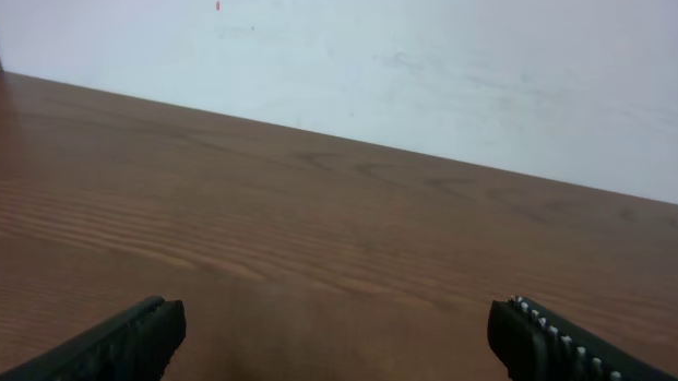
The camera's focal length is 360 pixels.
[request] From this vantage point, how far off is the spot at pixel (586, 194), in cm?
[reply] The depth is 61.9 cm.
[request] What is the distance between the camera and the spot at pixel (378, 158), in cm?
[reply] Around 57.3 cm.
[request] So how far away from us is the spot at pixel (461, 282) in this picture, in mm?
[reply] Close to 362 mm.
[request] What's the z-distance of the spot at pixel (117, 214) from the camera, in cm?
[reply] 34.8 cm from the camera.
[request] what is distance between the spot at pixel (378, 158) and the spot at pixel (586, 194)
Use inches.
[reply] About 15.0 in, straight-line.
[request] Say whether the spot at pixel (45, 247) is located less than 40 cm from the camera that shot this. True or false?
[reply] true
